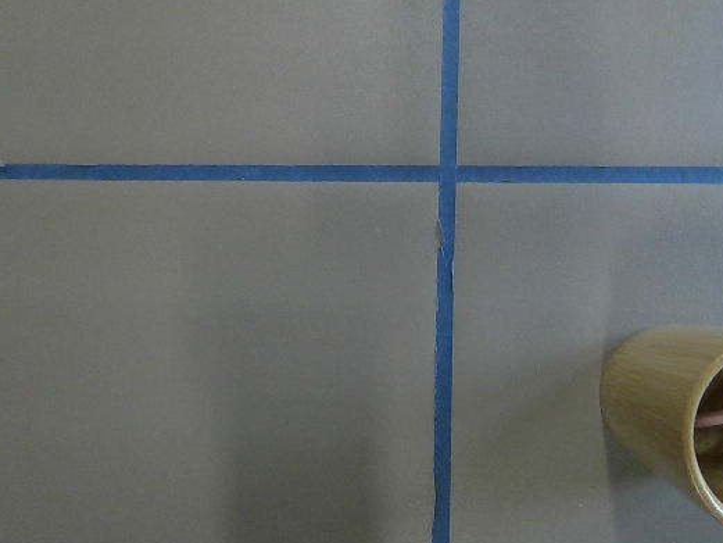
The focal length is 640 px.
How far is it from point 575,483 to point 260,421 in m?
0.189

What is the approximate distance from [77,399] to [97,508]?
2.67 inches

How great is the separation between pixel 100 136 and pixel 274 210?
12.2cm

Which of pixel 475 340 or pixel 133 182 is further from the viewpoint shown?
pixel 133 182

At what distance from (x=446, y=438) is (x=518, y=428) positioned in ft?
0.140

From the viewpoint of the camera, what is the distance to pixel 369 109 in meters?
0.394

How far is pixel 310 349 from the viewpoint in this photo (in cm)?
39.1

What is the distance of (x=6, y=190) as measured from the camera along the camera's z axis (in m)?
0.418

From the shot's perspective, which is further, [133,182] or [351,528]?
[133,182]

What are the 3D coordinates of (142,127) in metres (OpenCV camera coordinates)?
(-0.138, -0.091, 0.410)

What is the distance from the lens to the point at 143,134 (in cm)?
41.0

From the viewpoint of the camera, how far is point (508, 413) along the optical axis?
14.78 inches

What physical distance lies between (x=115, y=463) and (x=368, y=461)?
0.155 metres

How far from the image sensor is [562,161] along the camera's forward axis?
1.244 feet

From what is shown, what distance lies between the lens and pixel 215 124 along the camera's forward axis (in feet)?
1.328

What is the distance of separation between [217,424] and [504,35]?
0.966 ft

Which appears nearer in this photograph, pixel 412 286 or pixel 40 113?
pixel 412 286

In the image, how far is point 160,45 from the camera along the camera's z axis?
1.350 ft

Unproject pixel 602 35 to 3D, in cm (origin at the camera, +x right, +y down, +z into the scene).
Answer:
(14.6, -14.3, 38.0)

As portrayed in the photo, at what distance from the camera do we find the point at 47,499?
405 mm

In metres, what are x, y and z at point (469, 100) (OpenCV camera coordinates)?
(0.066, -0.104, 0.387)
